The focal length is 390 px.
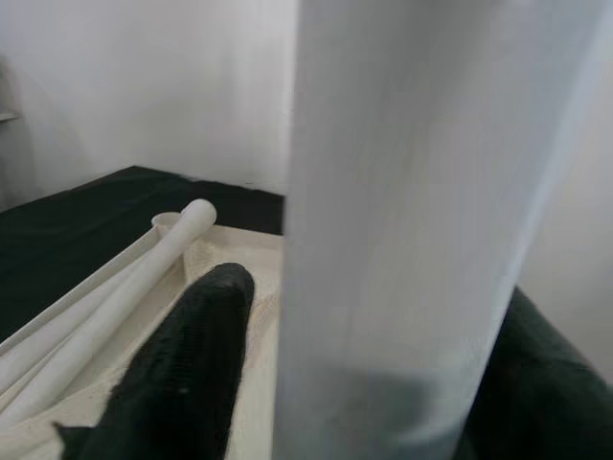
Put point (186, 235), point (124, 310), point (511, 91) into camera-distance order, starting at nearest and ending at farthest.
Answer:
point (511, 91)
point (124, 310)
point (186, 235)

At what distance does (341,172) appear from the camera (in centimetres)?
5.7

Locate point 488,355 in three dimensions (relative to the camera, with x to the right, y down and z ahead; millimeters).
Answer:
(30, 20, 64)

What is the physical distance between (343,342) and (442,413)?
2.0cm

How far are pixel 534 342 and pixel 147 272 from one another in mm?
474

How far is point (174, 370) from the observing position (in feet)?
0.212

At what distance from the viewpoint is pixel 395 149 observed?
5.4cm

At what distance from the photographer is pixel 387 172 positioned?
5.5 centimetres

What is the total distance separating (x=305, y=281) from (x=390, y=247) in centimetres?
1.4

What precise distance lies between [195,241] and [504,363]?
21.35 inches

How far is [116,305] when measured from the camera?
0.421 metres

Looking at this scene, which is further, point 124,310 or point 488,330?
point 124,310

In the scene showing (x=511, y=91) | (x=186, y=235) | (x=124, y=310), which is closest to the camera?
(x=511, y=91)

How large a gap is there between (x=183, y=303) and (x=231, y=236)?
540 millimetres

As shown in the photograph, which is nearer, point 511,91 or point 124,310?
point 511,91

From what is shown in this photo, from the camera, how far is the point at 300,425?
0.067 m

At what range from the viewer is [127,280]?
1.514ft

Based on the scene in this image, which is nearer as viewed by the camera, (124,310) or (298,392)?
(298,392)

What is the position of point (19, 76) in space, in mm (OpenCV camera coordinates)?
(-682, -368, 910)

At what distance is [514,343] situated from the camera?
0.064 m

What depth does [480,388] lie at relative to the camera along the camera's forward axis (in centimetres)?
6.7

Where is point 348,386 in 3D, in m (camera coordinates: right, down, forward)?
(0.006, 0.024, 0.061)

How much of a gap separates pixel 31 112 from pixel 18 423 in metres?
0.904
